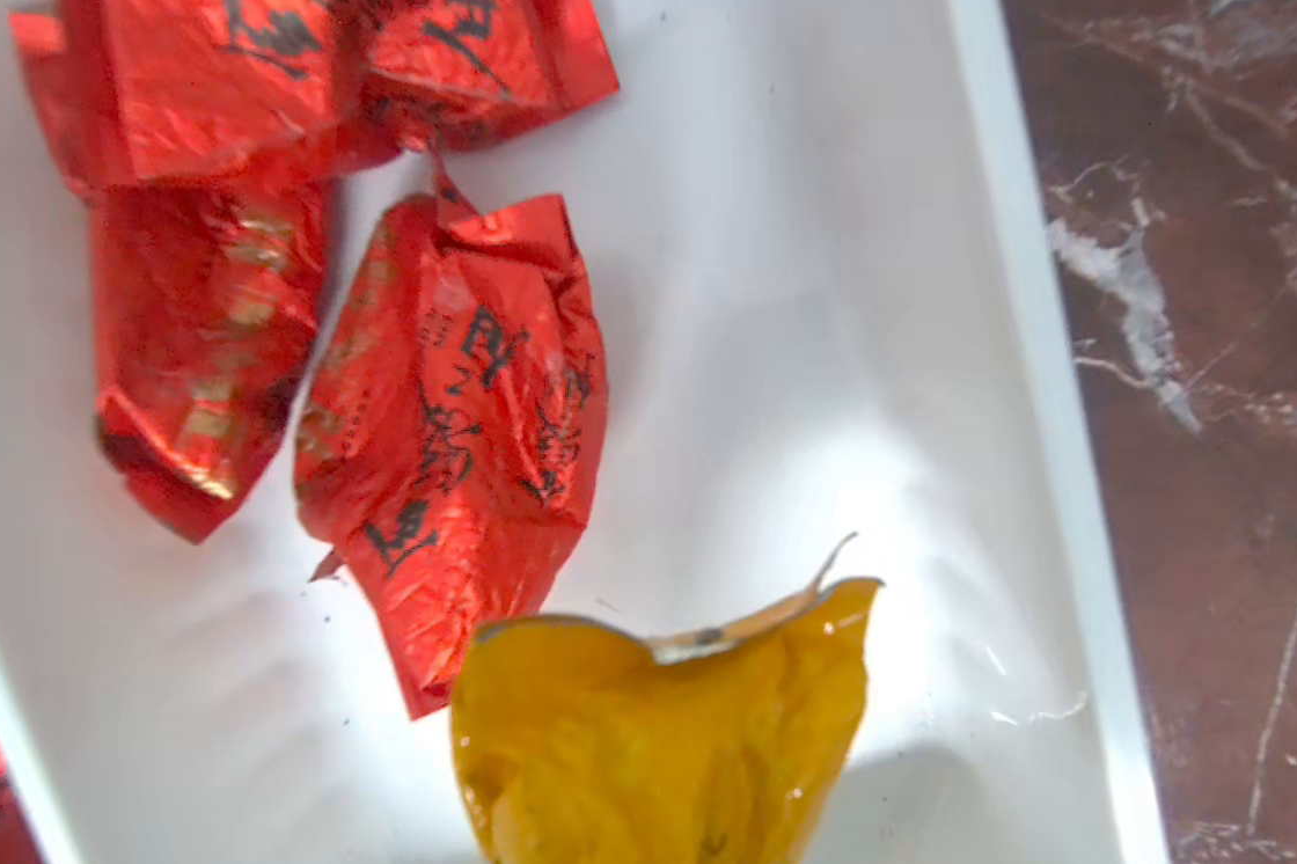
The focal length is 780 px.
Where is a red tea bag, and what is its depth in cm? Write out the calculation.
Position in the image: (459, 404)
Endpoints: (405, 695), (489, 214)
Span in pixels = √((489 - 405)² + (695 - 214)²) = 488 px
True span ≈ 8.1 cm
Distance = focal length · true span / span in pixels = 780 · 8.1 / 488 = 12.9 cm
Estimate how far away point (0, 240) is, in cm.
13.3
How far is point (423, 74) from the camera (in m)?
0.139
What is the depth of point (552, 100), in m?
0.148
